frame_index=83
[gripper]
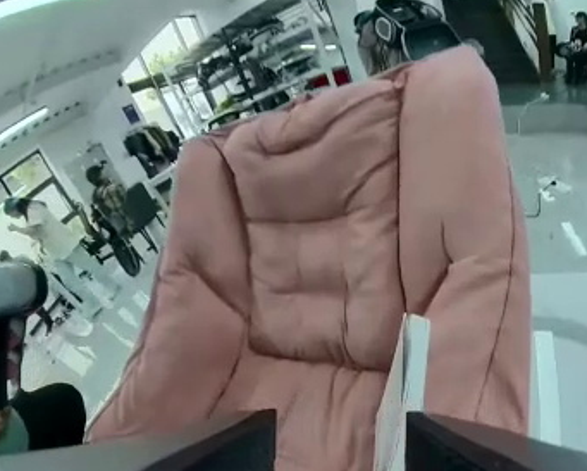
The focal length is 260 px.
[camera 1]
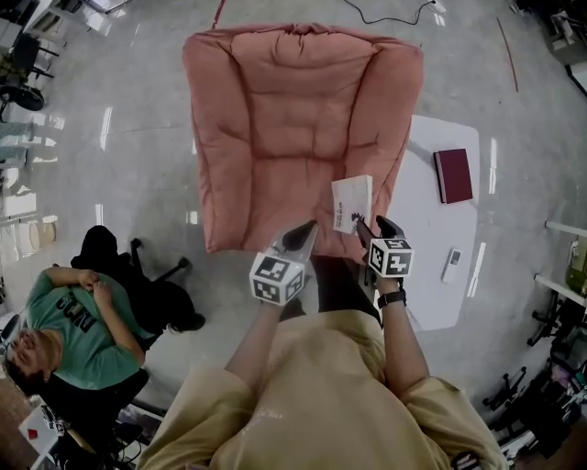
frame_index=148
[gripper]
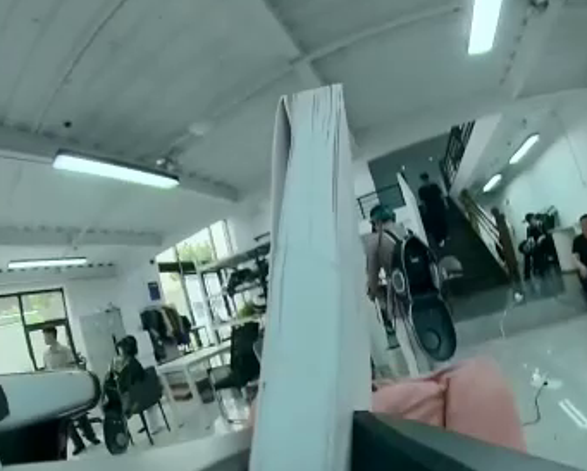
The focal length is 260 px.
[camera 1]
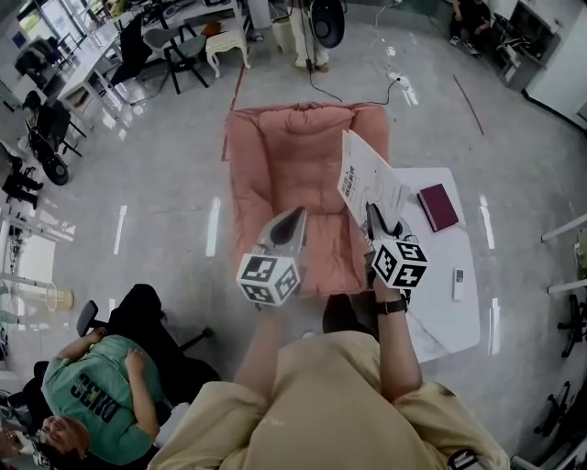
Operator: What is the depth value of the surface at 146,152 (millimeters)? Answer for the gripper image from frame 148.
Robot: Around 2543 millimetres.
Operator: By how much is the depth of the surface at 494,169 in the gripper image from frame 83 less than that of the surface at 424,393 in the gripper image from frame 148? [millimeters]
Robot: 209 millimetres.
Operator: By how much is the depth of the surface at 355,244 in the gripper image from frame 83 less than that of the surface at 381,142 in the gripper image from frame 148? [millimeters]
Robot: 2563 millimetres.
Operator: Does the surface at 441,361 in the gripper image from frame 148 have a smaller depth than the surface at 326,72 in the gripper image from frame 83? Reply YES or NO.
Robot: YES.
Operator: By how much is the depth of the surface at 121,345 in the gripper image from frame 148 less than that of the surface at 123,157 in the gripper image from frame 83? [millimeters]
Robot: 2503 millimetres.
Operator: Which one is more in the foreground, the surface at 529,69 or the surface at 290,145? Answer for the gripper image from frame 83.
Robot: The surface at 290,145.
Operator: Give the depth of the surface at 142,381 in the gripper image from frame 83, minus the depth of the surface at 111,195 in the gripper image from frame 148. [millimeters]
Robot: -2539 millimetres.
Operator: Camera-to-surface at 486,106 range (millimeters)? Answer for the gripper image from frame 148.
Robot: Around 2457 millimetres.
